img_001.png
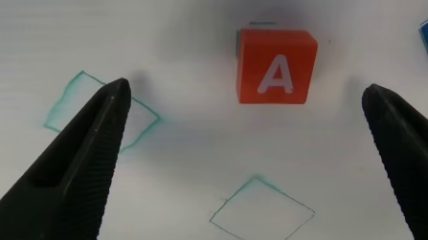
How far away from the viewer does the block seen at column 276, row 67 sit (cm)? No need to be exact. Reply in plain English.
Looks like 12 centimetres.

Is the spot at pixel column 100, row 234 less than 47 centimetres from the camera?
yes

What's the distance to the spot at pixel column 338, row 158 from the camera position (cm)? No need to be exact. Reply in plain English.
Roughly 18 centimetres.

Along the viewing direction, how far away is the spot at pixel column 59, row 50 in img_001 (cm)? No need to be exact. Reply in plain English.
About 13 centimetres.

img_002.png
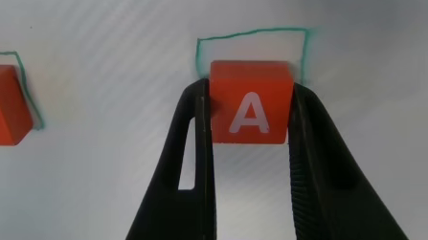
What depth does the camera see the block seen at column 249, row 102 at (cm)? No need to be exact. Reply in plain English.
11 centimetres.

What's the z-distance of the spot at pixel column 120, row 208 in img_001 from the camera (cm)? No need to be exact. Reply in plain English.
The camera is 19 centimetres from the spot at pixel column 120, row 208 in img_001.

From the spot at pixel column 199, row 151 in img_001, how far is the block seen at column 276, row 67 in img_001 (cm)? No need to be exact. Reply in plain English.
Straight line: 7 centimetres.

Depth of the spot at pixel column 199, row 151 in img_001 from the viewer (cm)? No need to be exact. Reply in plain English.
17 centimetres from the camera.

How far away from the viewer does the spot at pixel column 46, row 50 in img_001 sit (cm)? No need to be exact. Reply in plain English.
The spot at pixel column 46, row 50 in img_001 sits about 13 centimetres away.

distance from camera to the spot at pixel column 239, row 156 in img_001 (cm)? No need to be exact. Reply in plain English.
Maybe 17 centimetres.

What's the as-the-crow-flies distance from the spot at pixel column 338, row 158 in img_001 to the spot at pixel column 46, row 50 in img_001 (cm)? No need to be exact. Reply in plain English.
Best guess: 16 centimetres.

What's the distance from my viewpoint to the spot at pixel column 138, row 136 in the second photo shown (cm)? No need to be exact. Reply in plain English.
It's roughly 14 centimetres from the lens.

